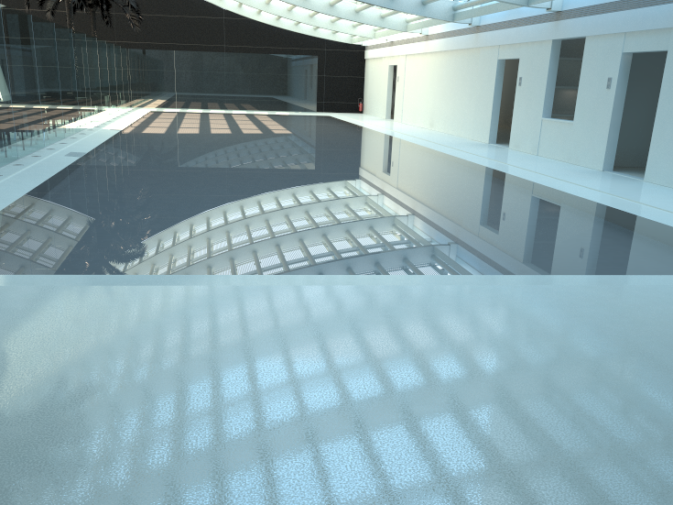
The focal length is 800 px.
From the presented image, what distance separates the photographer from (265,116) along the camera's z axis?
126 feet

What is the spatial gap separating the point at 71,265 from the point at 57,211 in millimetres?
3259

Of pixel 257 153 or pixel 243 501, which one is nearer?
pixel 243 501

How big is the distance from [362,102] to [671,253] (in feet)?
121

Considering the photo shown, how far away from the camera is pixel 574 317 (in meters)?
6.14

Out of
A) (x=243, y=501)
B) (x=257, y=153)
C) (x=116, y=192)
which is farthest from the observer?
(x=257, y=153)

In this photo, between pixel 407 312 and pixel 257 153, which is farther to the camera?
pixel 257 153

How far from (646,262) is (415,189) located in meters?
5.88

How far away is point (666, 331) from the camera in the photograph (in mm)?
5858

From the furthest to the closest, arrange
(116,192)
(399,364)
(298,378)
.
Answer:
(116,192) > (399,364) > (298,378)

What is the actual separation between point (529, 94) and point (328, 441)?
64.1ft

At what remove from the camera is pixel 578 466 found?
358 centimetres

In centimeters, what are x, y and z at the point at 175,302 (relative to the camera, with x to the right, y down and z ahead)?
(-123, 38, 614)

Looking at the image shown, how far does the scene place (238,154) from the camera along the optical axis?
19.3 m

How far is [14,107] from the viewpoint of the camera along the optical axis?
52.5 ft

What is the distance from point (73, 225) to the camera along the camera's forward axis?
9539mm

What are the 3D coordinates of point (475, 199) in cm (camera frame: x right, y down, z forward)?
(217, -79, 1300)

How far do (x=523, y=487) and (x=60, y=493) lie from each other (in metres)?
1.96

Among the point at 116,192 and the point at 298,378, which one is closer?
the point at 298,378

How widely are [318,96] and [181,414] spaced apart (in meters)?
41.5

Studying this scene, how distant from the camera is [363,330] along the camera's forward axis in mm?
5600

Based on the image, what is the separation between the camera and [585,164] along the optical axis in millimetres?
18574

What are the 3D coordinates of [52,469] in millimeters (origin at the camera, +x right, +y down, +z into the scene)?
(-1238, 926, 3340)
